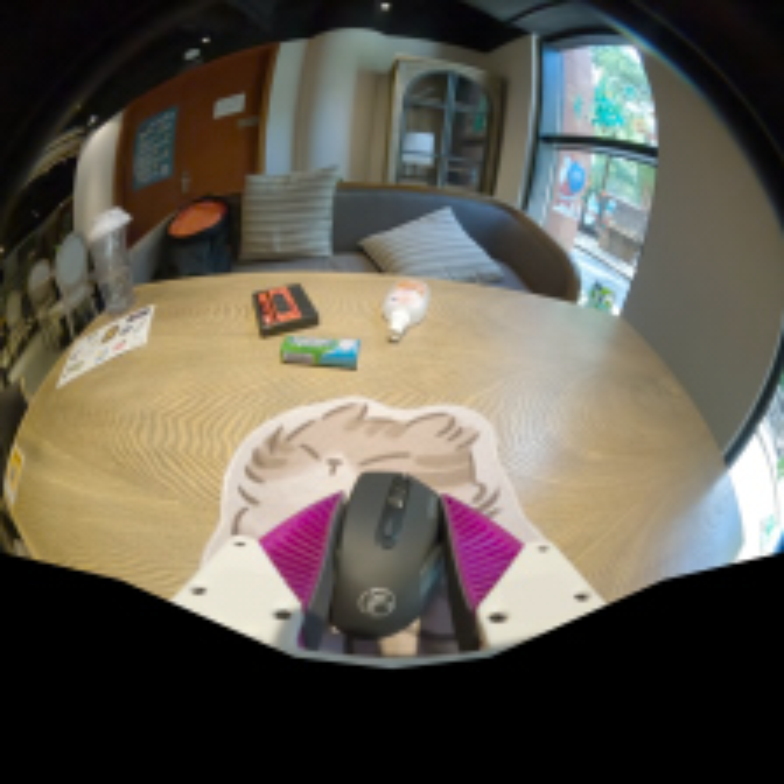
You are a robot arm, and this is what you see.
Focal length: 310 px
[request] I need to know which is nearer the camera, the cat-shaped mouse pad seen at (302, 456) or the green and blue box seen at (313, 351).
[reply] cat-shaped mouse pad
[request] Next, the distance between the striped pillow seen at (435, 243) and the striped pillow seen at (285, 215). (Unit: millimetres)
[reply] 657
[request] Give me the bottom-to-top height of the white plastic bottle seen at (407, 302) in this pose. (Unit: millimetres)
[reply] 26
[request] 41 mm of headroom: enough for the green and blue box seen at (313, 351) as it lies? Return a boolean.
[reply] true
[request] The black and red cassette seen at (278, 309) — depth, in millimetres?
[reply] 386
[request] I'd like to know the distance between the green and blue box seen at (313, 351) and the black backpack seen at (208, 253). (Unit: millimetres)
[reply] 1099
